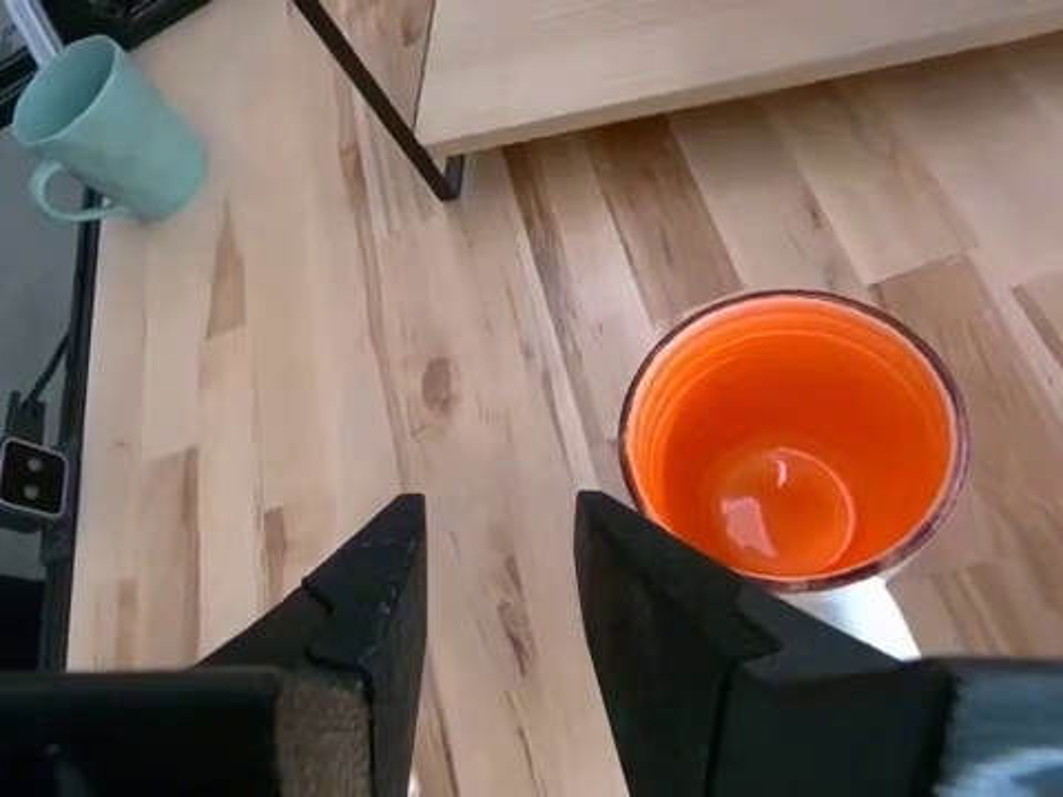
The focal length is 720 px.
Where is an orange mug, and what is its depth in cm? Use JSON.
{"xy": [789, 443], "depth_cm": 26.9}
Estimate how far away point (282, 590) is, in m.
0.365
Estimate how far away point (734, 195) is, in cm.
34.6
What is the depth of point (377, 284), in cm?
41.8
